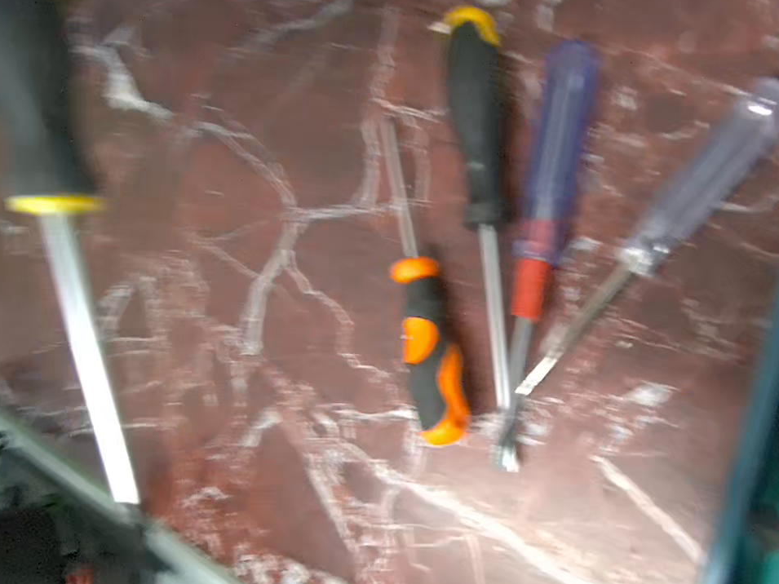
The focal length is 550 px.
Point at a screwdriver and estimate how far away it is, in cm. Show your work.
Location: (435, 361)
Endpoints: (381, 125), (451, 443)
Size in pixels = sqrt((451 - 381)^2 + (443 - 125)^2) = 326 px
True size ≈ 15.3 cm
Depth = focal length * true size / size in pixels = 550 * 15.3 / 326 = 25.8 cm
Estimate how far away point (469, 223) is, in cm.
23.6
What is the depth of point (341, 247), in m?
0.290
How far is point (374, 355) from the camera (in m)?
0.281
